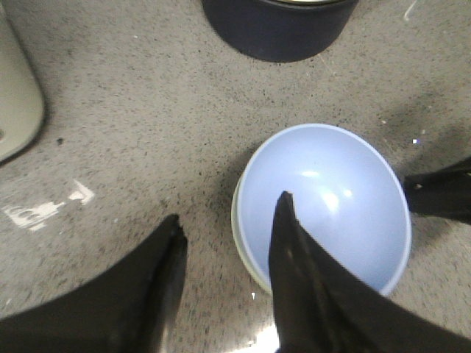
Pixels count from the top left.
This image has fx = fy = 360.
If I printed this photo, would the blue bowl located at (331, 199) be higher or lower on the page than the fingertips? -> higher
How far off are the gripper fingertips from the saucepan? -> about 25.7 cm
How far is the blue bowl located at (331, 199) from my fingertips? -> about 22.0 cm
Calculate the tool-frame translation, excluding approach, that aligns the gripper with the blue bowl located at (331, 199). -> 8.7 cm to the right / 7.1 cm down
